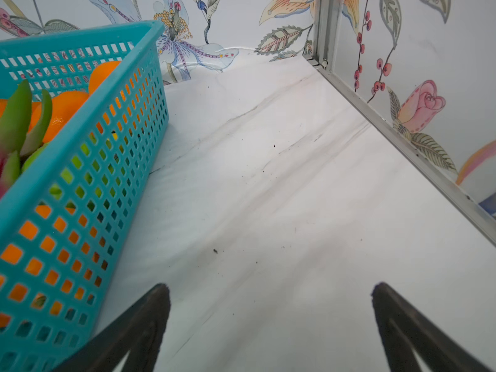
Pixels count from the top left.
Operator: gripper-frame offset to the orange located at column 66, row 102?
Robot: 24.0 centimeters to the left, 4.9 centimeters up, 20.2 centimeters forward
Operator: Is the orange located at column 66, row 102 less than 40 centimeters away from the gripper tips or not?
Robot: yes
